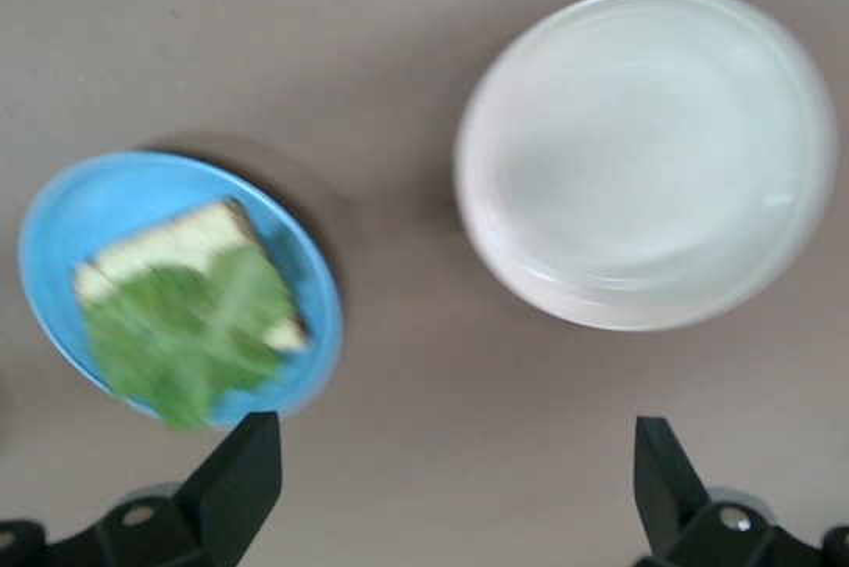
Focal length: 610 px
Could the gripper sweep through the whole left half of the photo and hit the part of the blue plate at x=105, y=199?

Yes.

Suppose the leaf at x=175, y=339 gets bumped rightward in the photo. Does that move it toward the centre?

Yes.

